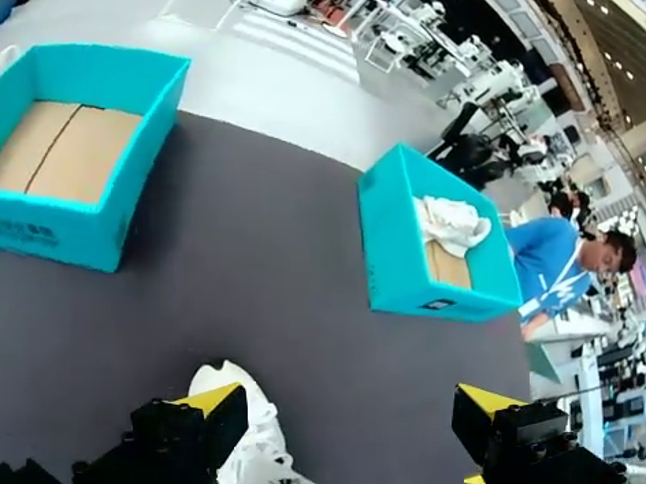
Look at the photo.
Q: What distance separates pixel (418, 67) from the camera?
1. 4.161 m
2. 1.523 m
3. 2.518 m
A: 1
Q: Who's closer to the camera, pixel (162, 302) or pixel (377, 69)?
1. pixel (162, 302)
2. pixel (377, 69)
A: 1
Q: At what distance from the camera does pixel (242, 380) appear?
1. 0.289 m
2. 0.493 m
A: 1
